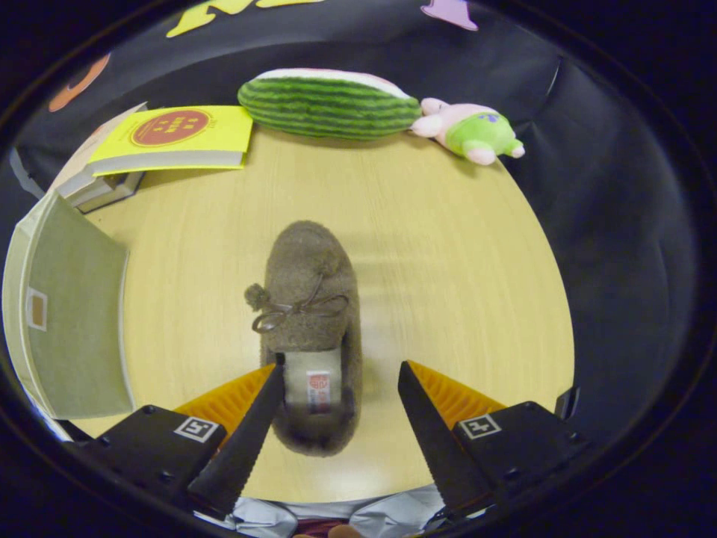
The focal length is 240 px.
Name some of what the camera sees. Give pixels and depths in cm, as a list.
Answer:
- pink-and-green plush toy [472,130]: 27.8 cm
- yellow book [181,138]: 22.0 cm
- watermelon-slice plush [328,102]: 23.8 cm
- pale wooden tabletop [449,246]: 29.8 cm

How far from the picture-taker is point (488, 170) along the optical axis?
0.390 meters

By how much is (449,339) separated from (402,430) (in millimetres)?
123

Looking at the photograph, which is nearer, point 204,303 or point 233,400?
point 233,400

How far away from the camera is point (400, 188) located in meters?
0.324

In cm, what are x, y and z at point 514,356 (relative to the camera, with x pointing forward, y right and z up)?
(24.6, 21.0, -13.0)

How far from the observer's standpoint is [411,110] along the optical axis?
0.275 metres

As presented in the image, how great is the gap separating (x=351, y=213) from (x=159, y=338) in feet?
0.940

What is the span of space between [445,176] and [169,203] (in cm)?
43.6

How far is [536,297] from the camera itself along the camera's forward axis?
299 mm

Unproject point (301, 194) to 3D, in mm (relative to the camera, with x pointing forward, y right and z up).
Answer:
(295, -73, 112)

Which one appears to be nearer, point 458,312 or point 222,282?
point 222,282

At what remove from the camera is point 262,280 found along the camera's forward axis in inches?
9.23

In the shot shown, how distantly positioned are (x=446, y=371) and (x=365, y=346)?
9.6cm

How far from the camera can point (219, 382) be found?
17.7 cm

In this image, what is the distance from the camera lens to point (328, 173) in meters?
0.317

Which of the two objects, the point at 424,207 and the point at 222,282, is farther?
the point at 424,207

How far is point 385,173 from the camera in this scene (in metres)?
0.331
